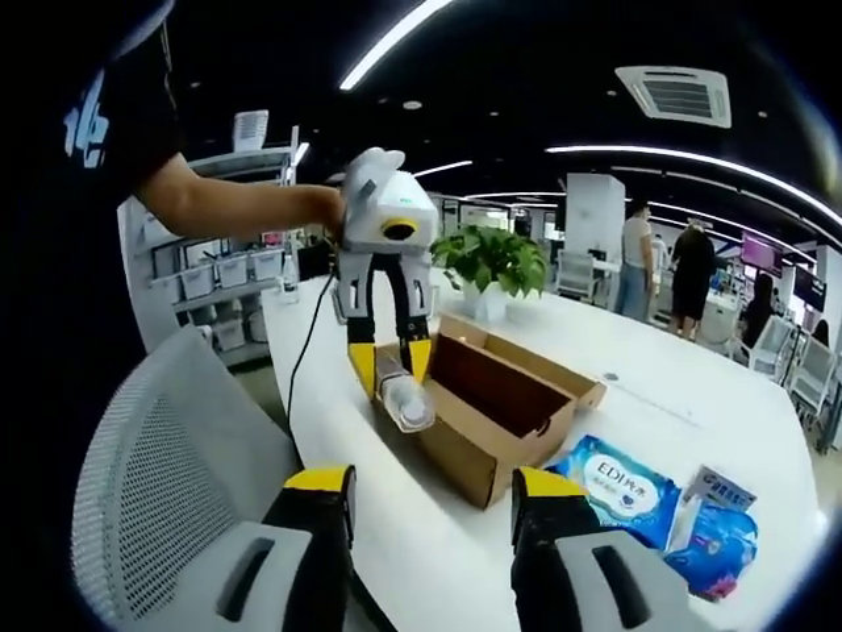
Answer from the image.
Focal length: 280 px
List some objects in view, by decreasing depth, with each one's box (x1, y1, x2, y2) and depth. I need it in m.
white office chair: [555, 250, 595, 303], 3.053 m
white plastic bin: [249, 308, 267, 342], 2.224 m
metal storage shelf: [218, 342, 270, 367], 2.124 m
white plastic bin: [213, 319, 246, 352], 2.026 m
white plastic bin: [251, 249, 283, 280], 1.971 m
white plastic bin: [217, 255, 247, 288], 1.820 m
metal storage shelf: [172, 279, 278, 313], 1.727 m
metal storage shelf: [189, 146, 292, 178], 1.515 m
green potted plant: [430, 225, 547, 321], 0.764 m
brown cardboard box: [417, 316, 605, 508], 0.417 m
blue wipes package: [547, 436, 680, 550], 0.227 m

